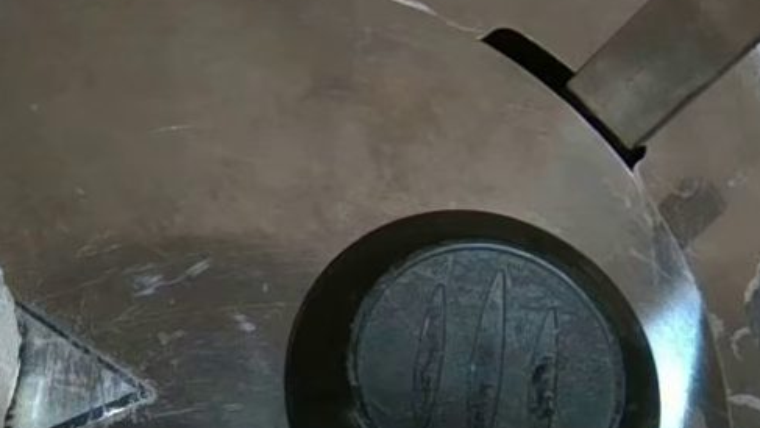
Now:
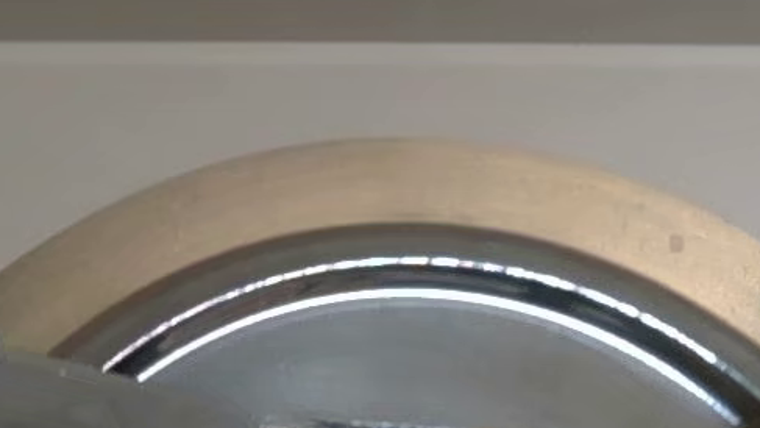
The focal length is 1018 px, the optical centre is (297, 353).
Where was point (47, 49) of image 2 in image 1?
out of view
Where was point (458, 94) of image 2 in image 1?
out of view
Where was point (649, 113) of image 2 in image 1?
out of view
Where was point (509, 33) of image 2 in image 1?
out of view
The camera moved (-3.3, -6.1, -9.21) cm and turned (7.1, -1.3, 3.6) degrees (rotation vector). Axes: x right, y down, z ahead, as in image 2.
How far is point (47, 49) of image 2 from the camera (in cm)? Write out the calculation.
Same point in image 1: out of view, so can't triangulate
Depth ≈ 30.9 cm
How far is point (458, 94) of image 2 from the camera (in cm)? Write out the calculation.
Same point in image 1: out of view, so can't triangulate
Depth ≈ 31.0 cm
